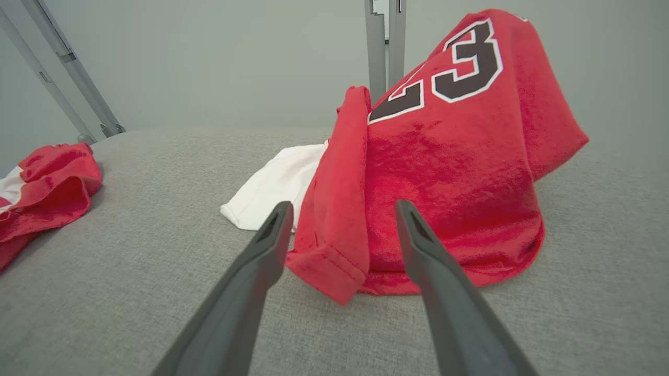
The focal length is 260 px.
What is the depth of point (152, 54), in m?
0.73
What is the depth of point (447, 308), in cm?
6.5
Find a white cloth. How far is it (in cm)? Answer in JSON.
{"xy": [277, 184], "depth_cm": 24.4}
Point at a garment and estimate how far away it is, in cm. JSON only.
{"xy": [470, 129], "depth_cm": 15.3}
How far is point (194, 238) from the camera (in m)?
0.21
